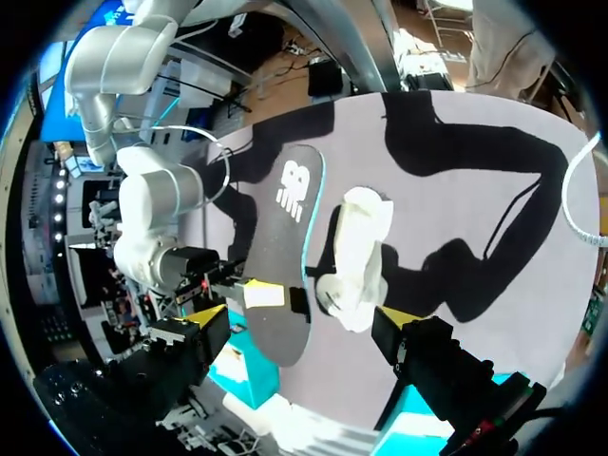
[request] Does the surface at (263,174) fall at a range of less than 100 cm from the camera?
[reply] Yes
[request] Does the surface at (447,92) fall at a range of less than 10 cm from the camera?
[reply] No
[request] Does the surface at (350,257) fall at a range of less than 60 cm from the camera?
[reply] Yes
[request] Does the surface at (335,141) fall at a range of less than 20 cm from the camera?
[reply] No
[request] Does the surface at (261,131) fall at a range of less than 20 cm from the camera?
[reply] No
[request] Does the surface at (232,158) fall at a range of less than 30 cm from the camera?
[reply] No
